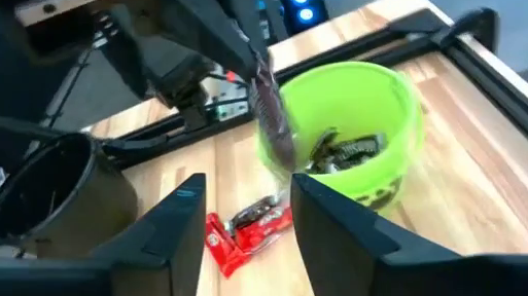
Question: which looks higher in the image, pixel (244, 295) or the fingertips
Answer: the fingertips

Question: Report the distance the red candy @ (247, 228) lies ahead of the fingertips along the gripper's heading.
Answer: around 23.9cm

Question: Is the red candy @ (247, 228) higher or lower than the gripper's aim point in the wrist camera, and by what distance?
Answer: down by 18.8cm

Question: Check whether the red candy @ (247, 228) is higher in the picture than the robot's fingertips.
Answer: no

